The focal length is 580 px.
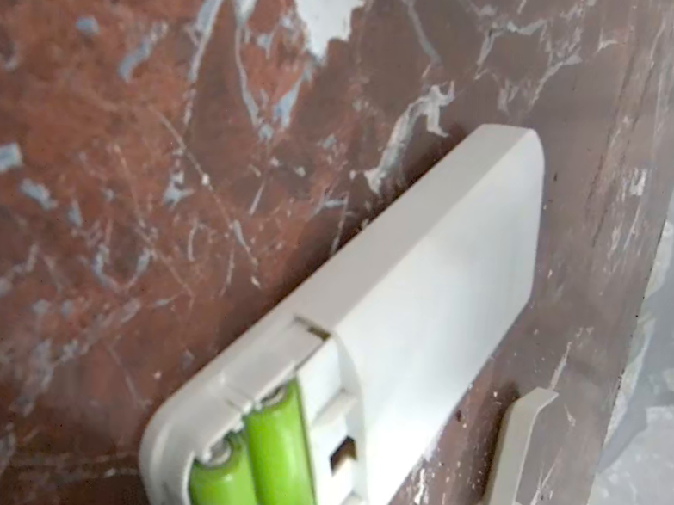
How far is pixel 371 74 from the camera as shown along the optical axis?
0.12 m

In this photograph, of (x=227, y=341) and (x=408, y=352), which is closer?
(x=227, y=341)

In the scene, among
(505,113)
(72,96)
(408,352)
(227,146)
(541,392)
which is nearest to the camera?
(72,96)

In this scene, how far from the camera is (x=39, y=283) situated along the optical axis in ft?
0.21

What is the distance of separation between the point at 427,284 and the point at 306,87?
0.157 feet

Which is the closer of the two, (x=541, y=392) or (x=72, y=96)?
(x=72, y=96)

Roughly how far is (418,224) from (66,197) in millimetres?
78

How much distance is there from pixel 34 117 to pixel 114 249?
2.0 centimetres

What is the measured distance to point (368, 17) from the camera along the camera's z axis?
0.12 m

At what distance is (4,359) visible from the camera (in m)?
0.06

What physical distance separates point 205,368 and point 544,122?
17.4 cm

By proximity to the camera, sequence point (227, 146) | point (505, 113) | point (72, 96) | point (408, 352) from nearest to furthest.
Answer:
point (72, 96) < point (227, 146) < point (408, 352) < point (505, 113)

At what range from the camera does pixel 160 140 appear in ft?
0.25

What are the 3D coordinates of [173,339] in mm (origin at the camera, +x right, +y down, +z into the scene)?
(-26, 13, 87)

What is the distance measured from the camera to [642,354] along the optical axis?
638mm

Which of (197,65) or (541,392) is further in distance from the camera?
(541,392)

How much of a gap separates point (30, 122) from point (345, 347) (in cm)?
6.4

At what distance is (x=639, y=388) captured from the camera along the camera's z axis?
0.64m

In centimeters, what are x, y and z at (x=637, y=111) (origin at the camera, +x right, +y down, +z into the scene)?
(15.7, -7.3, 37.1)

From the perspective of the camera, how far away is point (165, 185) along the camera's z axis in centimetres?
8.0

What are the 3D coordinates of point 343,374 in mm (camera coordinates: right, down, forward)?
(0, 20, 108)

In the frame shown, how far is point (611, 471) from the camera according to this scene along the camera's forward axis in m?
0.64
